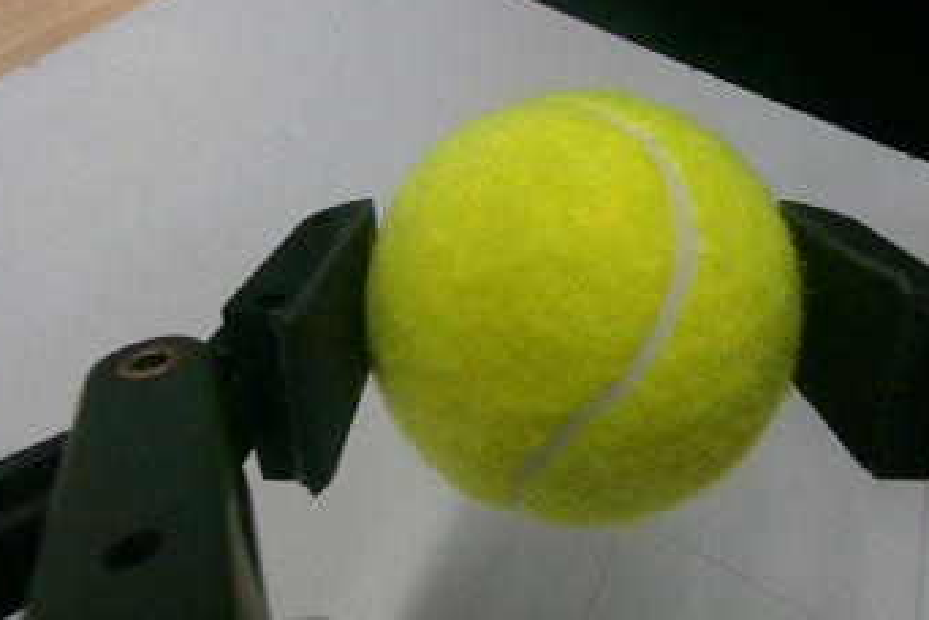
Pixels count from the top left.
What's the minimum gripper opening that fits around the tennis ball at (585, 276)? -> 2.6 inches
